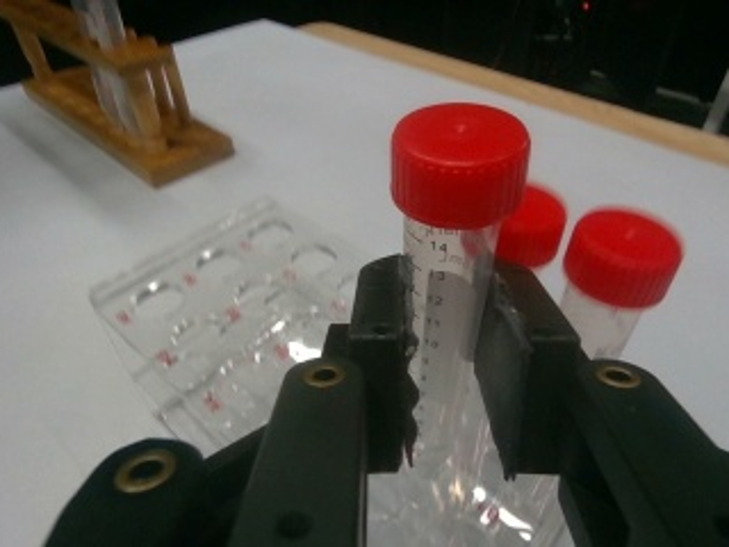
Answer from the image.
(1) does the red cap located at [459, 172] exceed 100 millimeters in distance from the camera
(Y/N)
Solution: N
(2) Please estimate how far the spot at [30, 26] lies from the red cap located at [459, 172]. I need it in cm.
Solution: 43.9 centimeters
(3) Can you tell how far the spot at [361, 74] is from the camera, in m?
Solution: 0.507 meters
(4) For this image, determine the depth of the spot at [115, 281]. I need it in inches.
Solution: 6.8 inches
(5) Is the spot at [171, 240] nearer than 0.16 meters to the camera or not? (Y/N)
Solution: N
